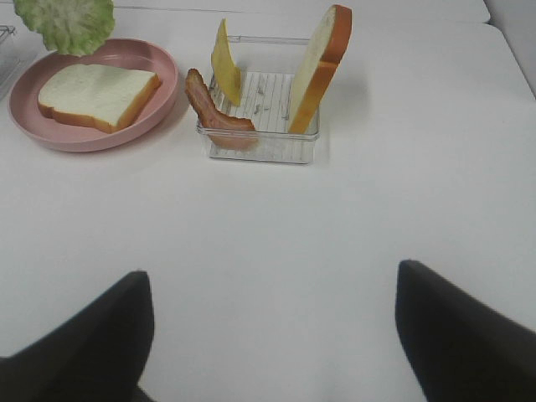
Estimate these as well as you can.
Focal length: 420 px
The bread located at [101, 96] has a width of 13.6 cm.
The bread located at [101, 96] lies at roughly 51.5 cm from the camera.
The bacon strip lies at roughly 45.6 cm from the camera.
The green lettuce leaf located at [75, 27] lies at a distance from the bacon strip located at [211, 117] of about 17.8 cm.
